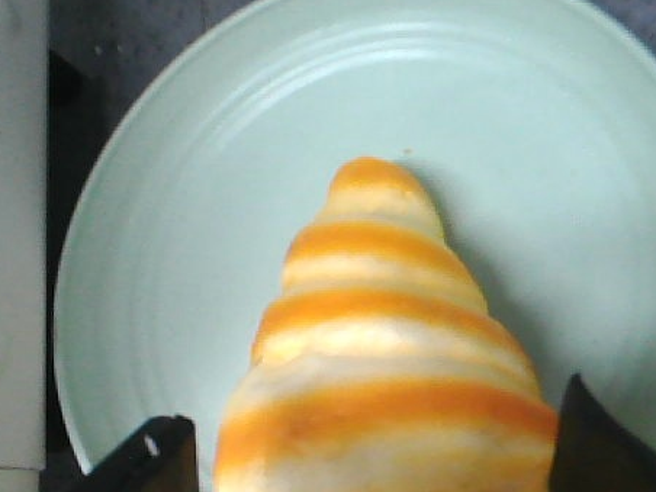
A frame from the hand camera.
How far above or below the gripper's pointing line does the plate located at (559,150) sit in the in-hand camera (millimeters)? up 29
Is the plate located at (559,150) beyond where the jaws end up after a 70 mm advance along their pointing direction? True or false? True
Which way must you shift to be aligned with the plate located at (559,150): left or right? right
